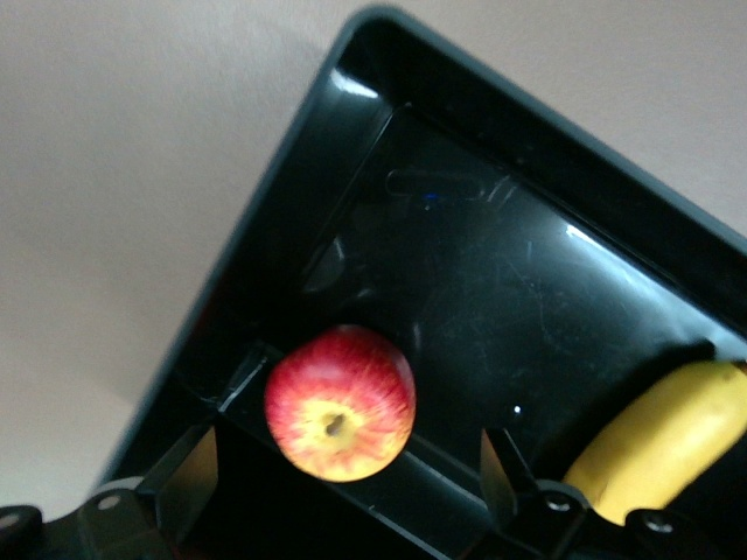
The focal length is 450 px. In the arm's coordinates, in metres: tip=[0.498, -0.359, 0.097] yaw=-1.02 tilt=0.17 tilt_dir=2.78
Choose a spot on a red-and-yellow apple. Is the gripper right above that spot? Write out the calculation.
Red-and-yellow apple: pixel (340, 404)
Going straight down, the gripper lands at: (365, 407)
Error right in the picture ≈ -0.011 m
Error up in the picture ≈ 0.001 m
Picture right, in the arm's axes = (cos(yaw), sin(yaw)) = (cos(-1.02), sin(-1.02)) = (0.523, -0.852)
Picture up, in the arm's axes = (-sin(yaw), cos(yaw)) = (0.852, 0.523)
Move = error right × picture right + error up × picture up = -0.011 × (0.523, -0.852) + 0.001 × (0.852, 0.523) = (-0.005, 0.010) m
New position = tip + move = (0.498, -0.359) + (-0.005, 0.010) = (0.493, -0.349) m
Length of the move = √((-0.005)² + 0.010²) = 0.011 m
Lined up (within 0.02 m)? 0.011 < 0.02, so yes
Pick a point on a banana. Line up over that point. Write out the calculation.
Banana: pixel (667, 436)
Going straight down, the gripper lands at: (365, 407)
Error right in the picture ≈ 0.142 m
Error up in the picture ≈ -0.023 m
Picture right, in the arm's axes = (cos(yaw), sin(yaw)) = (cos(-1.02), sin(-1.02)) = (0.523, -0.852)
Picture up, in the arm's axes = (-sin(yaw), cos(yaw)) = (0.852, 0.523)
Move = error right × picture right + error up × picture up = 0.142 × (0.523, -0.852) + (-0.023) × (0.852, 0.523) = (0.055, -0.133) m
New position = tip + move = (0.498, -0.359) + (0.055, -0.133) = (0.553, -0.492) m
Length of the move = √(0.055² + (-0.133)²) = 0.144 m
Already lined up (within 0.02 m)? 0.144 ≥ 0.02, so no
